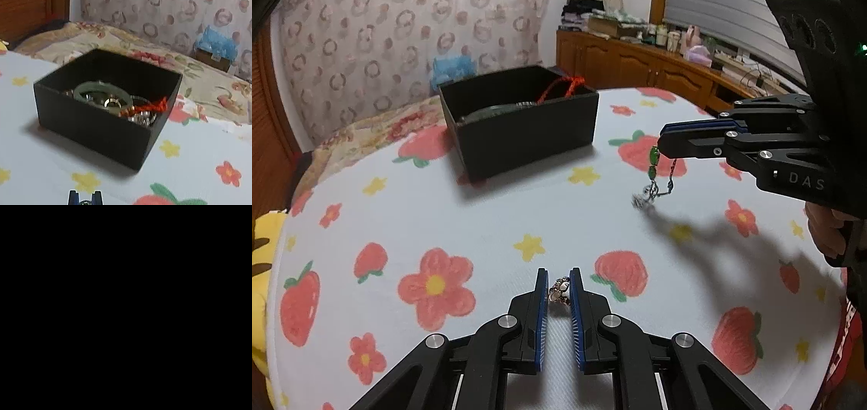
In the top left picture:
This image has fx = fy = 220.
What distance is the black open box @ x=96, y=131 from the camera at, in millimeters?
206
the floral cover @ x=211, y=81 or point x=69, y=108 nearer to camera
point x=69, y=108
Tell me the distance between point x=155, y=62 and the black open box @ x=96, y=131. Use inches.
40.4
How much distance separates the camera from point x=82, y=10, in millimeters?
2240
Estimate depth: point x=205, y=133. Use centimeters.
27.8
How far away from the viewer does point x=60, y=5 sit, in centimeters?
204.2
